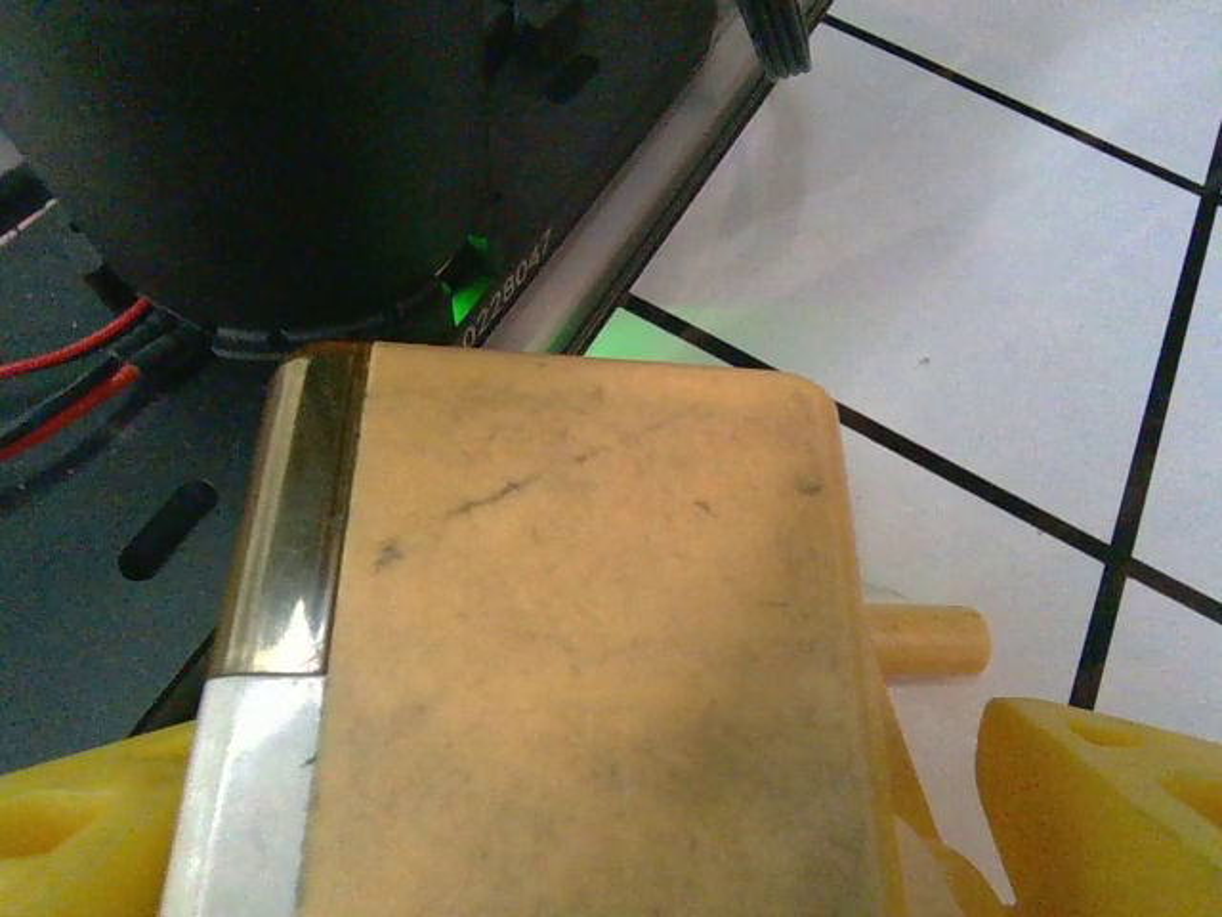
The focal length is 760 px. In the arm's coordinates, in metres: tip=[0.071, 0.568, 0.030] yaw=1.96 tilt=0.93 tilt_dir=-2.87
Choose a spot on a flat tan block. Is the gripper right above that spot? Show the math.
Flat tan block: at (575, 652)
Spot straight below the gripper: (627, 745)
Gap right in the image ~ -0.009 m
Gap up in the image ~ 0.005 m
Image right, in the arm's axes = (cos(yaw), sin(yaw)) = (cos(1.96), sin(1.96)) = (-0.379, 0.925)
Image up, in the arm's axes = (-sin(yaw), cos(yaw)) = (-0.925, -0.379)
Move = gap right * image right + gap up * image up = -0.009 * (-0.379, 0.925) + 0.005 * (-0.925, -0.379) = (-0.001, -0.010) m
New position = tip + move = (0.071, 0.568) + (-0.001, -0.010) = (0.070, 0.558) m
Length of the move = sqrt((-0.001)**2 + (-0.010)**2) = 0.010 m
Lined up (within 0.02 m)? 0.010 < 0.02, so yes
